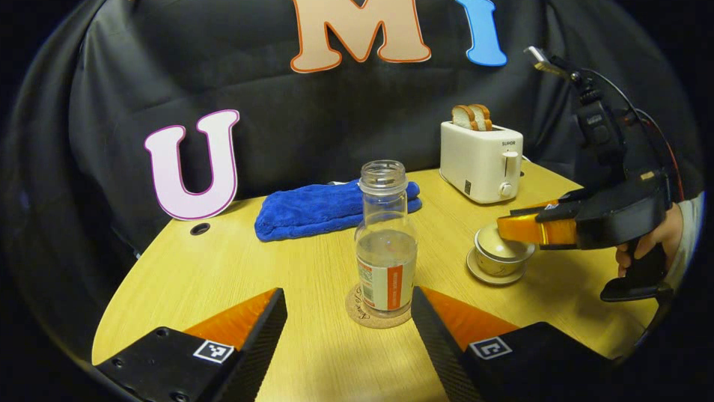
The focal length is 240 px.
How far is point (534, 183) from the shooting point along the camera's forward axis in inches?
20.07

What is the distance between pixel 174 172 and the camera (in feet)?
1.548

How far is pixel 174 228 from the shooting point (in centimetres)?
47.6

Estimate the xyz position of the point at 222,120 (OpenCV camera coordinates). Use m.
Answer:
(-0.318, -0.215, 0.473)

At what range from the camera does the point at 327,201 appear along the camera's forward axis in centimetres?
48.7

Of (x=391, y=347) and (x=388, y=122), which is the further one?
(x=388, y=122)

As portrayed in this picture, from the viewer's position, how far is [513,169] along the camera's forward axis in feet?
1.294

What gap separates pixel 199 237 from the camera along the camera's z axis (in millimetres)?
437

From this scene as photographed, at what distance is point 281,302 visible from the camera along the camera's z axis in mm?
133

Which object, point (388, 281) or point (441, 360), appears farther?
point (388, 281)

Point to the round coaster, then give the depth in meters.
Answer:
(367, 314), 0.245 meters

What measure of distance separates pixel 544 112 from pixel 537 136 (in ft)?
0.329

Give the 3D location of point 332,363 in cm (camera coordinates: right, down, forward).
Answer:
(-2.3, 18.9, 19.1)

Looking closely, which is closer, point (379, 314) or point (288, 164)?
point (379, 314)

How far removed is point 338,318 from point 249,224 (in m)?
0.326

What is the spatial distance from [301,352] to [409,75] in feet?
2.110

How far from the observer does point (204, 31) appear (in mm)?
334

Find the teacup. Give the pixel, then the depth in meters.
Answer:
(498,254), 0.238 meters

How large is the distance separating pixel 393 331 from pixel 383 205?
167mm

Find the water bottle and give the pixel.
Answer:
[385, 245]
